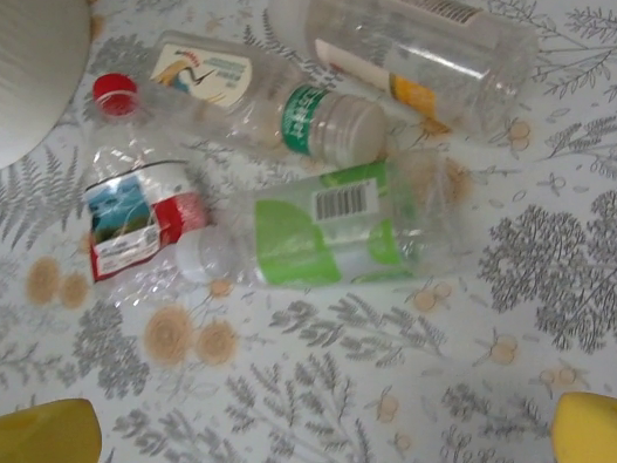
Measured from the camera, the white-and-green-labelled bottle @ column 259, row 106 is 27 centimetres away.
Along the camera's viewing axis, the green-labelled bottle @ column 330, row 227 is 22 centimetres out.
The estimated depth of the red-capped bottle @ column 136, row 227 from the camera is 31 centimetres.
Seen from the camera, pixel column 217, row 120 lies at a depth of 28 centimetres.
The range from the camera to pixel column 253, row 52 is 27 centimetres.
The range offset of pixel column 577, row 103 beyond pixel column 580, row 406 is 16 centimetres.
